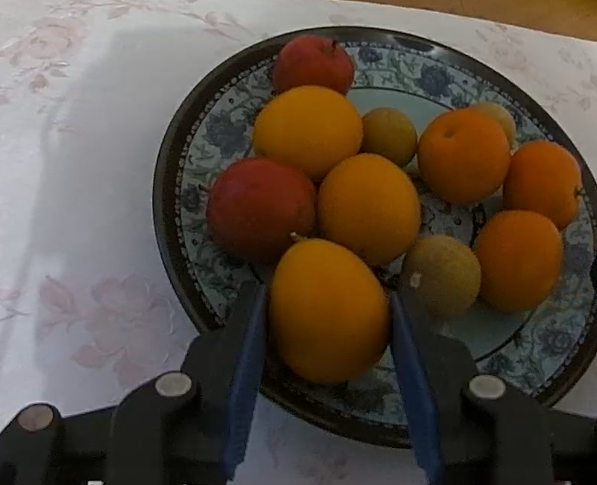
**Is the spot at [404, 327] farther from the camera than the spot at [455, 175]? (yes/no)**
no

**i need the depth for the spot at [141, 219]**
156 mm

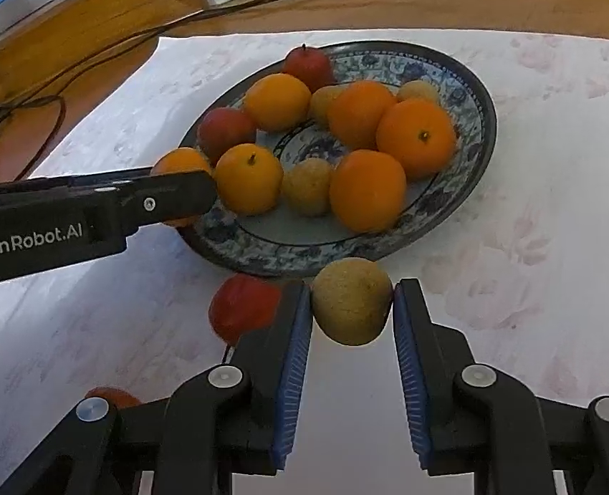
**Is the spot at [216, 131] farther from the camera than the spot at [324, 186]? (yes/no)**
yes

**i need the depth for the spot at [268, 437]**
76 mm

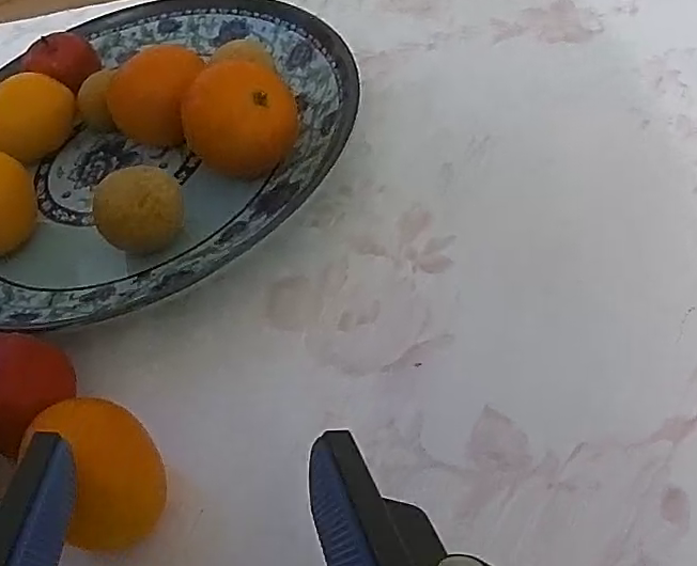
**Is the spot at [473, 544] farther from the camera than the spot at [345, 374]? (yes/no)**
no

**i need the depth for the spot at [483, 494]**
136 mm

